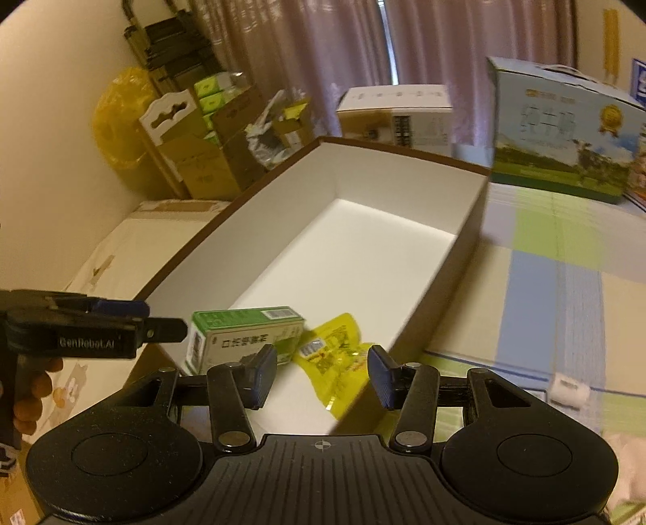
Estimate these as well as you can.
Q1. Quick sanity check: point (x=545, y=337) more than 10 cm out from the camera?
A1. yes

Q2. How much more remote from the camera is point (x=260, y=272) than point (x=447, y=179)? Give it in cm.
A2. around 7.5 cm

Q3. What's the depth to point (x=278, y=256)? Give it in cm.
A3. around 41.7 cm

